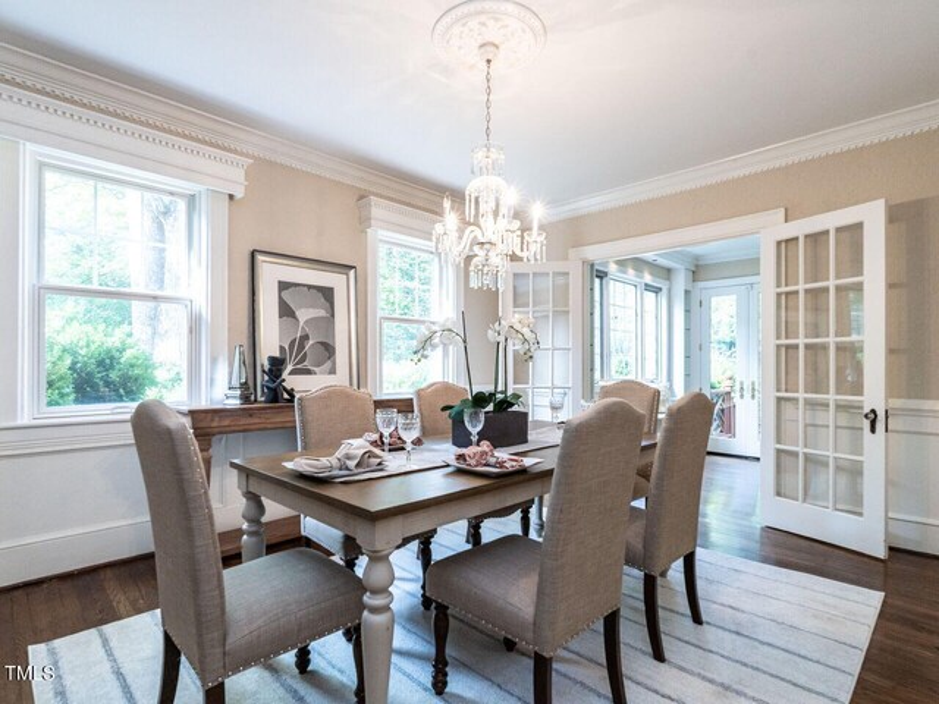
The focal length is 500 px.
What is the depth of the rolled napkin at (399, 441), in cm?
225.5
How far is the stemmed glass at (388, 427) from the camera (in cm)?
202.7
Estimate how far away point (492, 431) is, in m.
2.299
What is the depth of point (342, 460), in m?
1.791
